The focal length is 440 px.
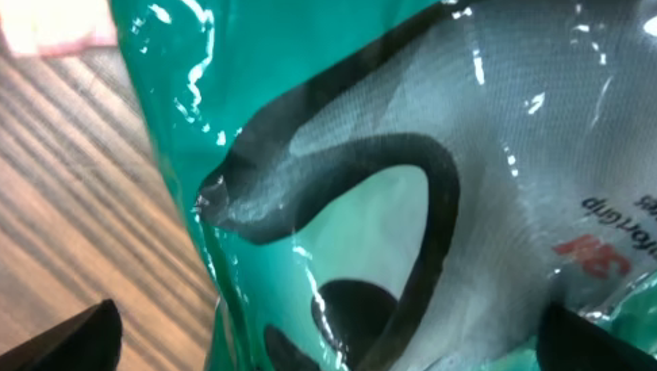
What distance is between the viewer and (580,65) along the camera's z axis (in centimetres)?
6.8

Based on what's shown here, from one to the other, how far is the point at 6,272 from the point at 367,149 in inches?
5.25

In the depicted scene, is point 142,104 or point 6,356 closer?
point 6,356

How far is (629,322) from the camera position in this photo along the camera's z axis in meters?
0.088

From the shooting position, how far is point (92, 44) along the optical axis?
0.331 feet

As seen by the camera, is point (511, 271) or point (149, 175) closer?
point (511, 271)

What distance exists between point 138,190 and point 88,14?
0.145 ft

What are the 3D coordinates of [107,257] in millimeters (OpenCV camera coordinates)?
(-64, 21, 128)

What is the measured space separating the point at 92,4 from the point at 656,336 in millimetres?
139

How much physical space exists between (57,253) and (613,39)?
0.149m

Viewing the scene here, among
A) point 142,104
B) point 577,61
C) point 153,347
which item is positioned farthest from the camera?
point 153,347

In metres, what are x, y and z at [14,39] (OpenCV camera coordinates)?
(-0.077, -0.036, 0.105)

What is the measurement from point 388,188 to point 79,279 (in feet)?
0.354

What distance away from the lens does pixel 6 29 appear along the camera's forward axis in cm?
10.4

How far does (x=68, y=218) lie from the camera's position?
0.126 m

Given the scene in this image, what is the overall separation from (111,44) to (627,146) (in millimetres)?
107

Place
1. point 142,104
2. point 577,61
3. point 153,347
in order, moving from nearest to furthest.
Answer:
point 577,61, point 142,104, point 153,347

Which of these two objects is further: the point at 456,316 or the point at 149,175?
the point at 149,175

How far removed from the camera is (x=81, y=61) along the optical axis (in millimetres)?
103

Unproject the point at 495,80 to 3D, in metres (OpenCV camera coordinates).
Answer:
(0.027, -0.017, 0.069)

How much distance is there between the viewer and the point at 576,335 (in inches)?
3.24

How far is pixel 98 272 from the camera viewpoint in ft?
0.432

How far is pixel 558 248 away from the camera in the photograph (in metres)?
0.078
